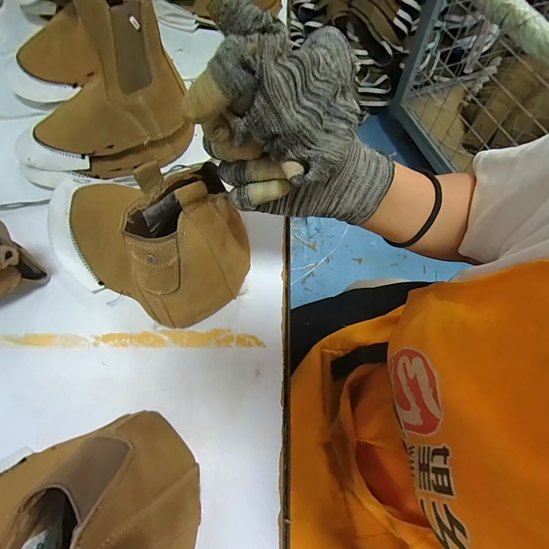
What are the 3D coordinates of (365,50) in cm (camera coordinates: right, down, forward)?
(43.8, -106.5, 141.0)

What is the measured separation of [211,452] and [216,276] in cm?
16.9

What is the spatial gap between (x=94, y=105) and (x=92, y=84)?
0.03 metres

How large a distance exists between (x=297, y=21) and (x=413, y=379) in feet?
5.74

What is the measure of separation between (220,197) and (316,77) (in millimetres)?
116

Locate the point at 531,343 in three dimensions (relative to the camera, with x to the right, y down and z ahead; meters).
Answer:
(0.171, 0.046, 0.186)

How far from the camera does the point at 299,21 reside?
56.55 inches

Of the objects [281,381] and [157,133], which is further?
[157,133]

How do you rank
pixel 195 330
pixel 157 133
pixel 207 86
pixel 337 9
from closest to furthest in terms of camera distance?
pixel 207 86
pixel 195 330
pixel 157 133
pixel 337 9

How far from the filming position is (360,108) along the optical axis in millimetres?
1552

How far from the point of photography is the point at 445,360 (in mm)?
244

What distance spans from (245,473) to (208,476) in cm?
3.4

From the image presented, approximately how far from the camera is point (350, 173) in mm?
218

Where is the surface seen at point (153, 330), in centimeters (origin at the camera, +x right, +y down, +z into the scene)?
(-13.4, 6.3, 33.9)

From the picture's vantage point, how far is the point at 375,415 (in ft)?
1.16

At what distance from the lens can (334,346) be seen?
470mm

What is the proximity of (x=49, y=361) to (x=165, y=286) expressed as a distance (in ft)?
0.59

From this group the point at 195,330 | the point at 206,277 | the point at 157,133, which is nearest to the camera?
the point at 206,277

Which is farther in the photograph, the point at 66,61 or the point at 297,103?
the point at 66,61

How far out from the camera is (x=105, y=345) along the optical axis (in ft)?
1.12

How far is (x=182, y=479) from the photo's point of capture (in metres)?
0.25

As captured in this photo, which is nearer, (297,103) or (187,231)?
(297,103)

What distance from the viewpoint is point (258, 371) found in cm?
31.1
